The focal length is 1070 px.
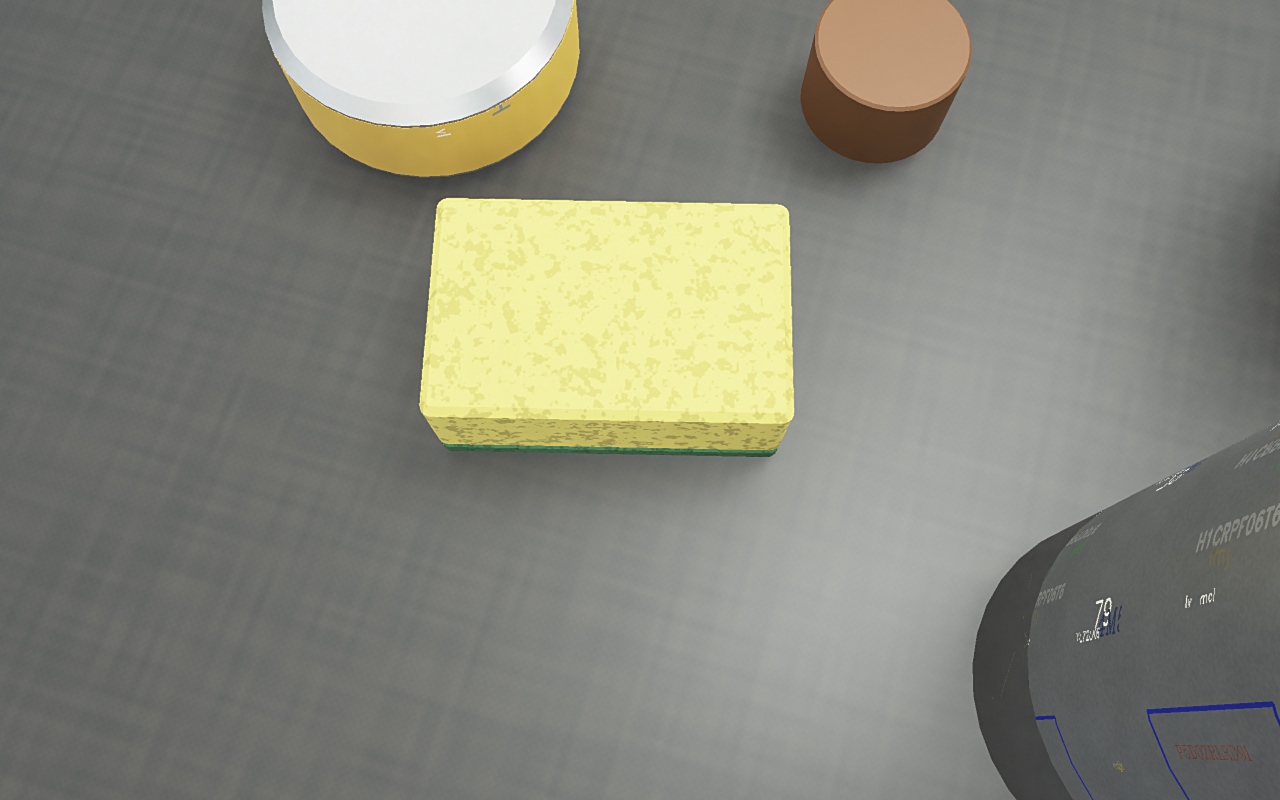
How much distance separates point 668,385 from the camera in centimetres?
25.4

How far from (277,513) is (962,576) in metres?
0.178

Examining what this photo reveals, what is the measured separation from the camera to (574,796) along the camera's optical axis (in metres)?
0.258

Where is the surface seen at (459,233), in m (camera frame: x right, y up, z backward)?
(-0.045, 0.041, -0.266)

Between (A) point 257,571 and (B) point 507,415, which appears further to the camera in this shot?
(A) point 257,571

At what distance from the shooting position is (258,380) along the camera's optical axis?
29.0 centimetres

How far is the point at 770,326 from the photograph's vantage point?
258 millimetres

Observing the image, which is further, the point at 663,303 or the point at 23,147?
the point at 23,147

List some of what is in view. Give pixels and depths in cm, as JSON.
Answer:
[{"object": "cylinder", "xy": [883, 75], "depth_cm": 28.7}]

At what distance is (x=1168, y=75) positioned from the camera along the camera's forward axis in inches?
12.60

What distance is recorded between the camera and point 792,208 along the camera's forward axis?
0.306 meters

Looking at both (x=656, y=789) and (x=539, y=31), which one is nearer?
(x=656, y=789)

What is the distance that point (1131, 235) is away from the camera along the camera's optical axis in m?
0.304

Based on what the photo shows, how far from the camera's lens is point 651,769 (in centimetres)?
26.0

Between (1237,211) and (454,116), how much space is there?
0.729 feet

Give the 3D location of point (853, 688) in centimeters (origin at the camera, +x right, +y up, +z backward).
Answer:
(5.3, -7.2, -26.6)

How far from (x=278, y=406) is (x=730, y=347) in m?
0.124

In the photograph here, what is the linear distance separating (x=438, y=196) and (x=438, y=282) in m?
0.055
